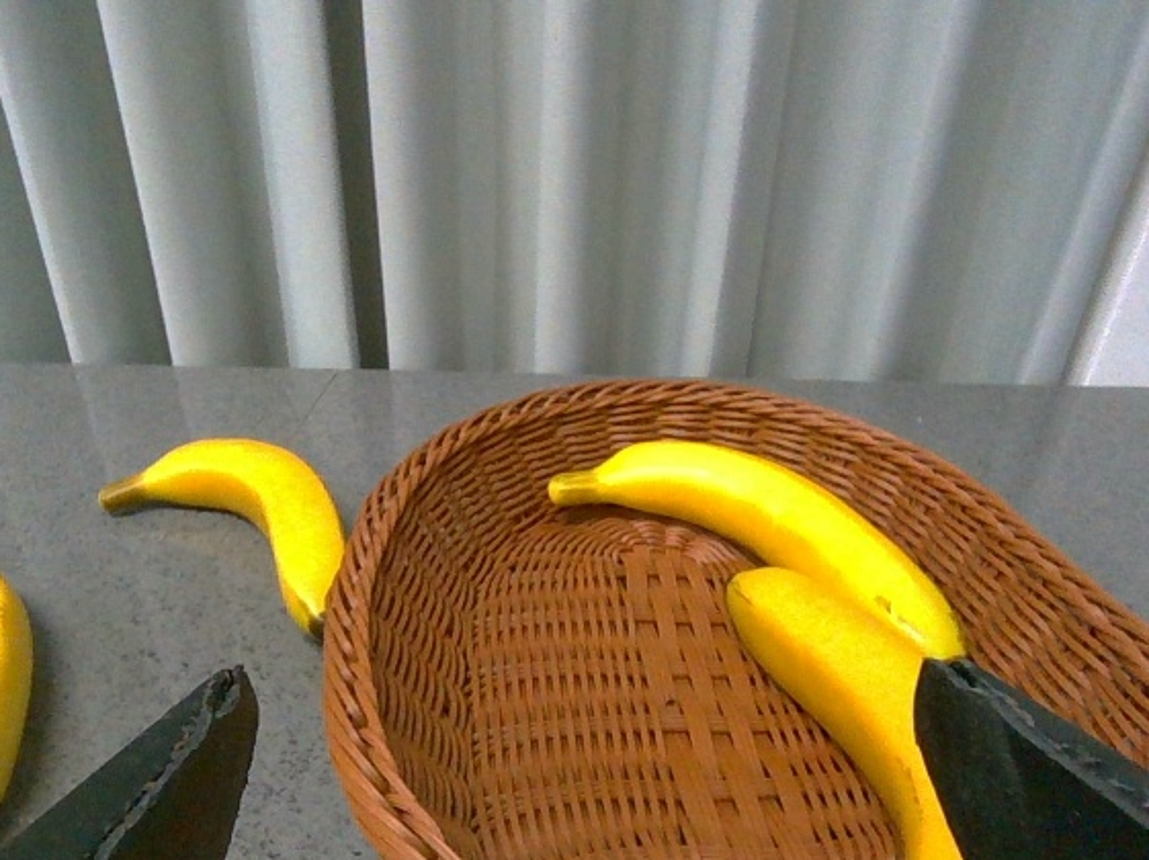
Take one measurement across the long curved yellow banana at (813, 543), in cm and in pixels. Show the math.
True size ~ 15.9 cm
Edge pixels: (609, 460), (943, 596)
Size in pixels = sqrt((943 - 609)**2 + (596 - 460)**2) = 361 px
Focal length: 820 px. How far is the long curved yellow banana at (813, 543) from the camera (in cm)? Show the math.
Depth = focal length * true size / size in pixels = 820 * 15.9 / 361 = 36.1 cm
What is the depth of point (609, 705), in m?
0.304
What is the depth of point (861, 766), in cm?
27.2
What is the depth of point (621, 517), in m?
0.410
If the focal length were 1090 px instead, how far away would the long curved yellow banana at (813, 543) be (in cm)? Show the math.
Depth = focal length * true size / size in pixels = 1090 * 15.9 / 361 = 48.0 cm
